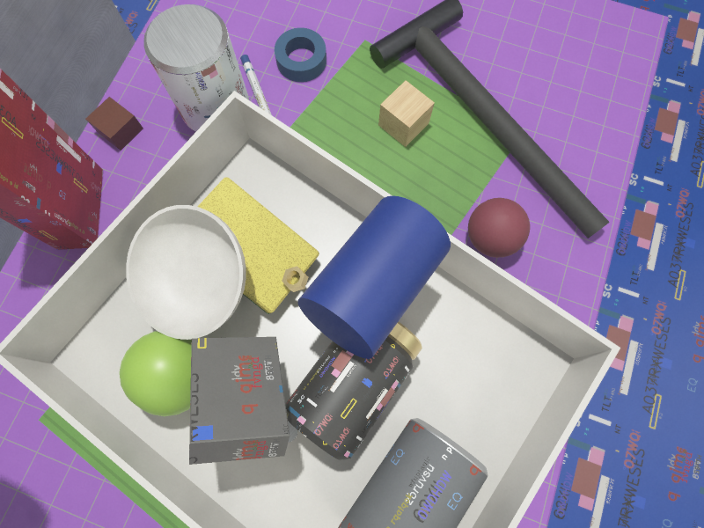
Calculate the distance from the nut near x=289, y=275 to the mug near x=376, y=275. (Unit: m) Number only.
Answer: 0.122
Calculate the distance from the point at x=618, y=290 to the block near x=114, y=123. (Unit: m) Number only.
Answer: 1.125
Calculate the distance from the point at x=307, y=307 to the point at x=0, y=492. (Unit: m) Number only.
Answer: 0.325
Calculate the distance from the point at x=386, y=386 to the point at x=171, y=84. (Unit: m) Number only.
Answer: 0.326
